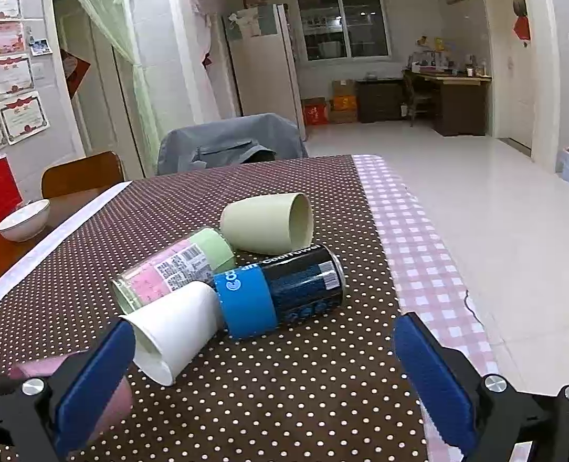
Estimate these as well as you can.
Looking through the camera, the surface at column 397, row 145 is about 3.32m away.
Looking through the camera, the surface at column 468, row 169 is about 2.50m away.
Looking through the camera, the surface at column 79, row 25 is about 1.77m away.
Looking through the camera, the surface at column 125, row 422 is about 0.22m away.
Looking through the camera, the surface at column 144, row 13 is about 1.93m away.
